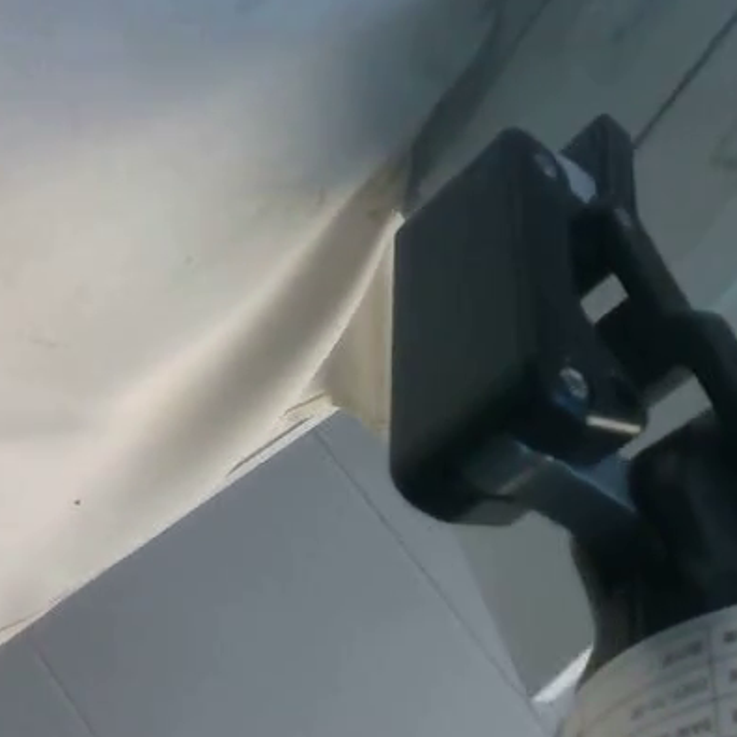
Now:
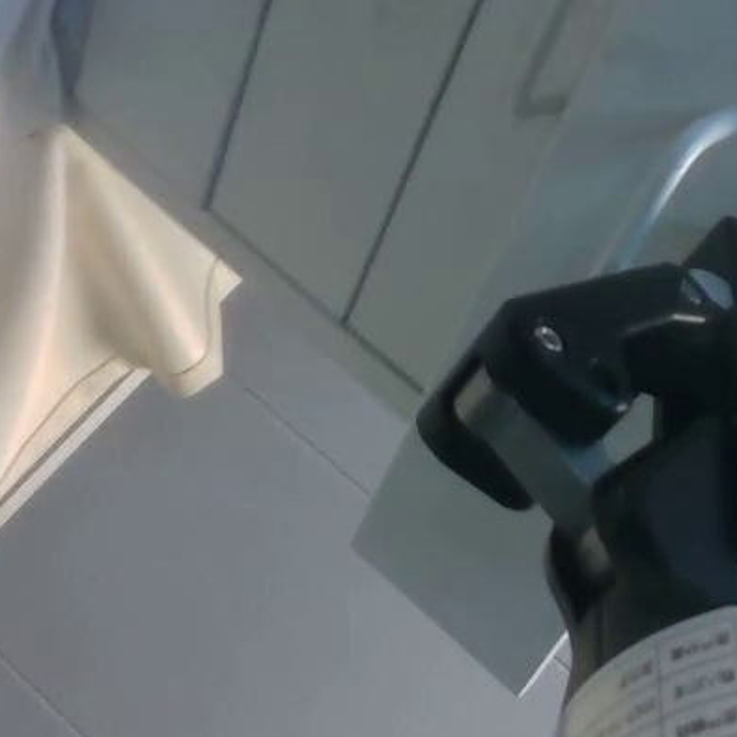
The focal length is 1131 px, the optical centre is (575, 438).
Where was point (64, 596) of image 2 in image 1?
[99, 594]
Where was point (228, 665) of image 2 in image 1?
[243, 691]
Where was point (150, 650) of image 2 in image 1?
[171, 662]
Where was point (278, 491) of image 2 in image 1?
[323, 535]
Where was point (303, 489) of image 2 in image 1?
[346, 538]
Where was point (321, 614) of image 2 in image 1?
[341, 659]
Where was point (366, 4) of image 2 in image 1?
[709, 188]
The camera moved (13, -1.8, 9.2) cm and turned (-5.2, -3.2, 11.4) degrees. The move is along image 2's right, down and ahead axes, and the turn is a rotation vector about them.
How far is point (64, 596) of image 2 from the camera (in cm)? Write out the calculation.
Match in image 1: (99, 594)
Lens distortion: small
Corrected for the turn = (99, 594) rotated by (5.2, 3.2, -11.4) degrees = (205, 571)
Shift in x = 205 − 64 = 141 px
Pixels from centre = 205 − 575 = -370 px
Depth = (focal length × move right − pixels from centre × move ahead) ÷ shift = (1131 × 13 − (-370) × 9.2) ÷ 141 = (14703 − (-3404)) ÷ 141 = 18107 ÷ 141 = 128.4 cm
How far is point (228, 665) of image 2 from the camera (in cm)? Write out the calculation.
Match in image 1: (243, 691)
Lens distortion: small
Corrected for the turn = (243, 691) rotated by (5.2, 3.2, -11.4) degrees = (360, 635)
Shift in x = 360 − 228 = 132 px
Pixels from centre = 360 − 575 = -215 px
Depth = (focal length × move right − pixels from centre × move ahead) ÷ shift = (1131 × 13 − (-215) × 9.2) ÷ 132 = (14703 − (-1978)) ÷ 132 = 16681 ÷ 132 = 126.4 cm
